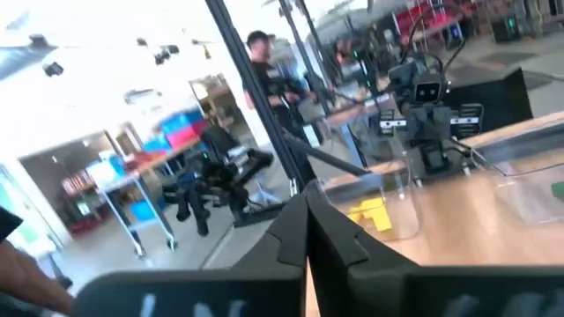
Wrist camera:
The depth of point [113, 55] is 4.075 m.
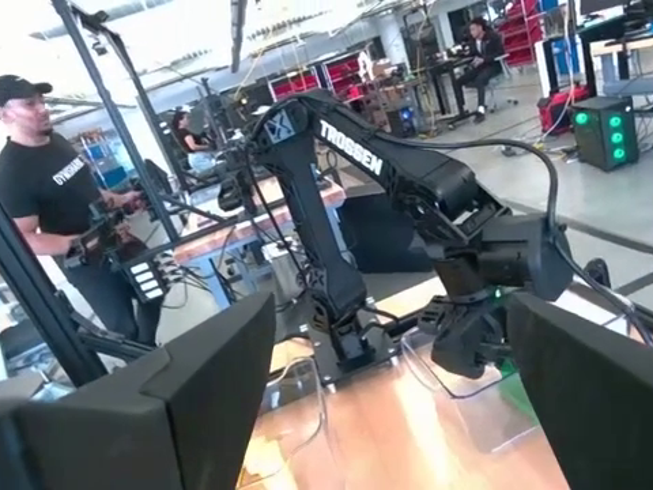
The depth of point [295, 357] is 0.769 m.
